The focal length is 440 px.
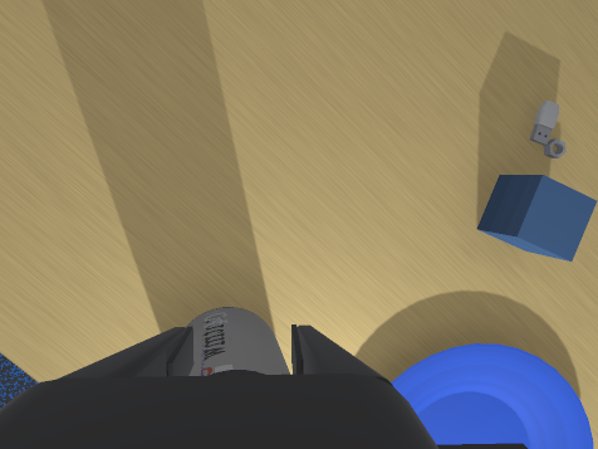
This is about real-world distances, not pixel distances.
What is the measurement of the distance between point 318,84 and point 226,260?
5.47 inches

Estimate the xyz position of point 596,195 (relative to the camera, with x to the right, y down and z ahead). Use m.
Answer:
(0.231, -0.023, 0.357)

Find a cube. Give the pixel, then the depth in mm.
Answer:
[537, 215], 298 mm

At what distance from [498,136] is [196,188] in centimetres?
22.6

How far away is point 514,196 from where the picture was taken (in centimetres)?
31.4

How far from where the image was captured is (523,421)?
1.180ft

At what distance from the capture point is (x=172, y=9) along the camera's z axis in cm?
28.1

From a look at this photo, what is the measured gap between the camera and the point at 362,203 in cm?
32.1

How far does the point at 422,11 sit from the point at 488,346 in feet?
0.81

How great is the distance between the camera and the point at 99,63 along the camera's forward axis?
0.28m

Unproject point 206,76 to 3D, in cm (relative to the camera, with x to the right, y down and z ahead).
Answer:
(-6.3, -10.1, 29.0)

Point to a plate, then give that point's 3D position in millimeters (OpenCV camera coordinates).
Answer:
[505, 410], at (158, 142, 356)

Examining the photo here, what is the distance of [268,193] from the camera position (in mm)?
306

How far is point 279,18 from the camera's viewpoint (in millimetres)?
295

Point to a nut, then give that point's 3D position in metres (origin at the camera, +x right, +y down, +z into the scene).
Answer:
(558,146), at (0.197, -0.060, 0.344)

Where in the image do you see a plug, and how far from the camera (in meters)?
(544, 122), 0.333 meters

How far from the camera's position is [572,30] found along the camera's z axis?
0.34m
